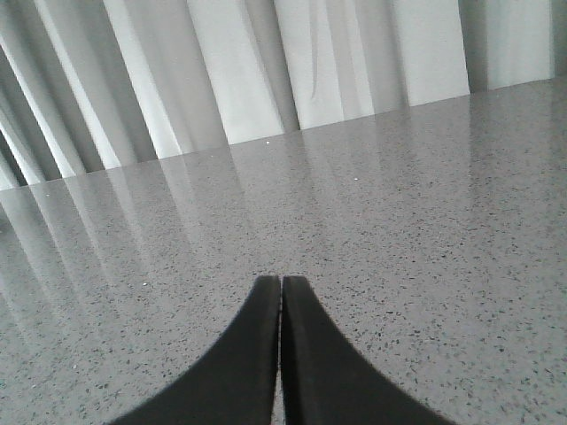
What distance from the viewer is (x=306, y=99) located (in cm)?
72.7

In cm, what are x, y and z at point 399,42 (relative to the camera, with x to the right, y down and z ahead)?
(18.4, -24.7, 68.1)

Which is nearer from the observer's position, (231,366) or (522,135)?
(231,366)

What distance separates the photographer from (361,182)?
47.9cm

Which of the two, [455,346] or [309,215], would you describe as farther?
[309,215]

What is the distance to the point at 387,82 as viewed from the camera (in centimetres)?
71.6

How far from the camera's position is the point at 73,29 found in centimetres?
70.8

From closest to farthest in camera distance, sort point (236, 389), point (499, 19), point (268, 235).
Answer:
1. point (236, 389)
2. point (268, 235)
3. point (499, 19)

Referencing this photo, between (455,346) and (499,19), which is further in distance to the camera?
(499,19)

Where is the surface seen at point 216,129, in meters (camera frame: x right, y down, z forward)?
(-0.116, -0.131, 0.792)

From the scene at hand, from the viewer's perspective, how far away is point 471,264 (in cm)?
30.4

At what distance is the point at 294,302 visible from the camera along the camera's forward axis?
0.10 metres

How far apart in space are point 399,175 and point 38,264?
1.323ft

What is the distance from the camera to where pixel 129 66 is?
730mm

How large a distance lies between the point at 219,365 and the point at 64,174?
2.807 feet

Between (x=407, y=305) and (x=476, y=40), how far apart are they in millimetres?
557

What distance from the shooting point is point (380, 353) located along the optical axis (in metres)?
0.25

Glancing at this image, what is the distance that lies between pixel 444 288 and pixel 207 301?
17.2 cm

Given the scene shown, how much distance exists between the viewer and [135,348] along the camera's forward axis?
30.5 cm

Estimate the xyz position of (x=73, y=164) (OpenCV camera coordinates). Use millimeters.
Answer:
(-382, -70, 809)

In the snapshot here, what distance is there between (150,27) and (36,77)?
0.22 meters

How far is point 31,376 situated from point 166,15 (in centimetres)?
58.0

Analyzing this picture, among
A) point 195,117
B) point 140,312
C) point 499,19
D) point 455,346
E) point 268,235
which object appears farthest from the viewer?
point 195,117
